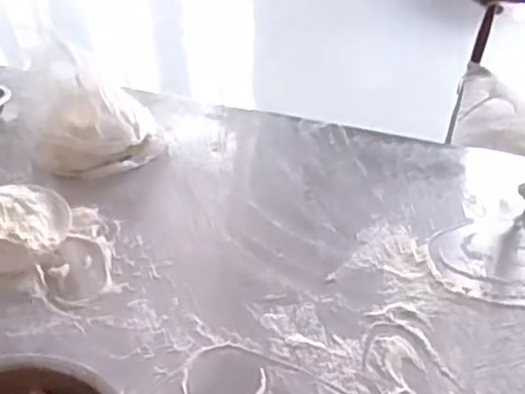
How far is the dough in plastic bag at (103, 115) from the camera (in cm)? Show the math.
Endpoints: (26, 130), (162, 130)
Actual size: about 23.1 cm
Apparent size = 162 - 26 = 136 px
Focal length: about 650 px
Distance from the camera = focal length * actual size / apparent size = 650 * 23.1 / 136 = 110.4 cm
